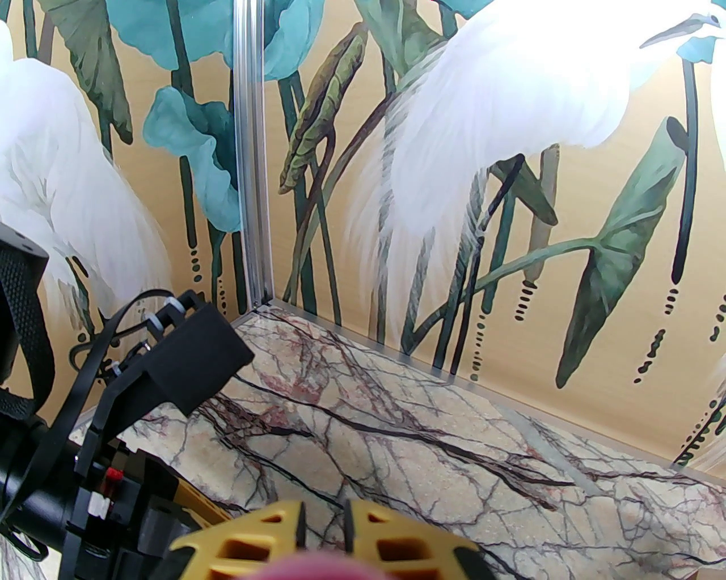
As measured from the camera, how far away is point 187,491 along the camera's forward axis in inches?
6.59

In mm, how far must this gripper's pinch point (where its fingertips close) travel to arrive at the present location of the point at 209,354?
81

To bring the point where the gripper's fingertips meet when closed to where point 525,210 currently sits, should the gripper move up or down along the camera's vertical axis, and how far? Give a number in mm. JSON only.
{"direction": "up", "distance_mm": 140}

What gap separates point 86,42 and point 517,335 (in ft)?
2.148

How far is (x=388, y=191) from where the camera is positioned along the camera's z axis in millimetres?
470

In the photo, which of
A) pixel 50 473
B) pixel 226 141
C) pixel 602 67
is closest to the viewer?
pixel 50 473

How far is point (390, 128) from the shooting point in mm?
430

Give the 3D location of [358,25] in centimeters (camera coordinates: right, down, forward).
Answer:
(4.0, -33.7, 38.5)

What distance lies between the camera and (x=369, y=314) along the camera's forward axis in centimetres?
57.5

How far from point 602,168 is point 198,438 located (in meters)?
0.534

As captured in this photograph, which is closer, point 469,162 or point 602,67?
point 602,67

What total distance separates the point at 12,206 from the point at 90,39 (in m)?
0.224

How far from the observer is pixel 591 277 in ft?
1.125

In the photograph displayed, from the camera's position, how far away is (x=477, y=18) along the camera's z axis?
299mm

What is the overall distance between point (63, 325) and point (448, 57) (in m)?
0.582

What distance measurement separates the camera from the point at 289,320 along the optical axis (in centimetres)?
61.1

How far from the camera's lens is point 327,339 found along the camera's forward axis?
56.8 cm

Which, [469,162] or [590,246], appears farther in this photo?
[469,162]

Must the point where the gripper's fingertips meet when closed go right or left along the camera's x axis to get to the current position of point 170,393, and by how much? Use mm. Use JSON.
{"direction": "left", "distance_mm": 64}

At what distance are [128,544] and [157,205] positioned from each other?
0.478 m

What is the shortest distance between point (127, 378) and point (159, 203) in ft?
1.393

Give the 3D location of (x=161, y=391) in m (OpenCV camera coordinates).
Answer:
(-0.069, 0.041, 0.145)

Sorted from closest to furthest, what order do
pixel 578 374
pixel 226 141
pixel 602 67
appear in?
pixel 602 67
pixel 578 374
pixel 226 141

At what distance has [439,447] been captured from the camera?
0.392 meters

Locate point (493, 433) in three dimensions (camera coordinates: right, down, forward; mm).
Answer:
(201, 168, 404)

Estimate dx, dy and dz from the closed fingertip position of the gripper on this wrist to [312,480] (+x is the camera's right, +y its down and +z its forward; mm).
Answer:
(-16, 144, 271)

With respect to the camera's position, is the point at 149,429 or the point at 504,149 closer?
the point at 504,149
